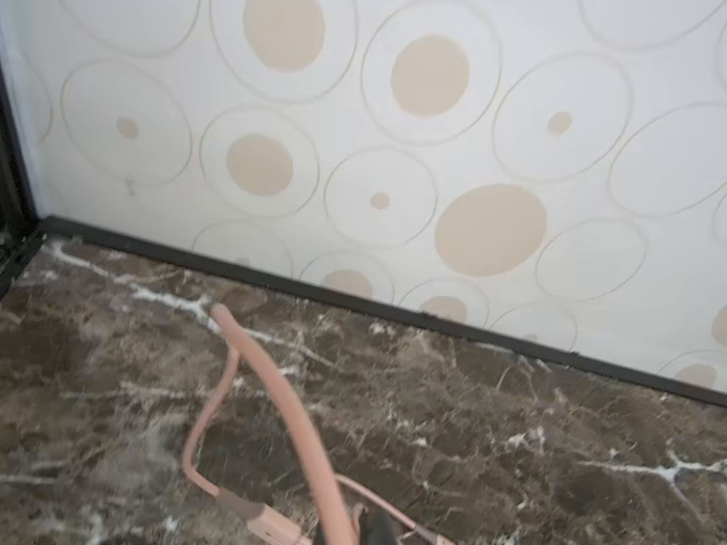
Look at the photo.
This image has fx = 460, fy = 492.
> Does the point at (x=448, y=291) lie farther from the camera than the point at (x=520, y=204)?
yes
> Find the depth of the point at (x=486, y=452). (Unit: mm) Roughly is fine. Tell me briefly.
Estimated at 398 millimeters.
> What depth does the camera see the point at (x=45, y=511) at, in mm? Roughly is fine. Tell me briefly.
Estimated at 272 millimeters.
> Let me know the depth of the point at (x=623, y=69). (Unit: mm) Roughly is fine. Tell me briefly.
It's about 342 millimeters away.
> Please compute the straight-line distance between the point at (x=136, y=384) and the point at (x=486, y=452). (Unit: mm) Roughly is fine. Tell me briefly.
It comes to 293 millimeters.
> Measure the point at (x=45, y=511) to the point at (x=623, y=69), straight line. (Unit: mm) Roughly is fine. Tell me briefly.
Roughly 479 millimeters.
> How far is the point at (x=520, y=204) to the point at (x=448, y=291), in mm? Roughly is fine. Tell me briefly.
Around 118 millimeters.
